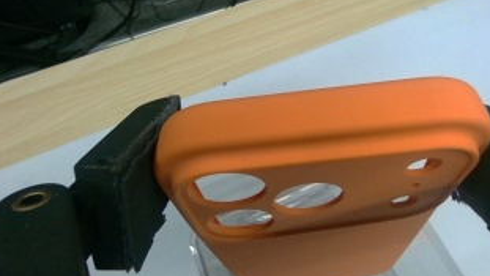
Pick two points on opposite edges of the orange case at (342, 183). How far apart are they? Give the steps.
Real span ≈ 6.7 cm
Edges: (174, 203), (470, 169)
Span in pixels = sqrt((470 - 174)^2 + (203 - 169)^2) = 298 px
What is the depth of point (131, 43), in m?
0.33
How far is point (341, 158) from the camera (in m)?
0.07
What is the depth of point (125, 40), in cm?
118.2
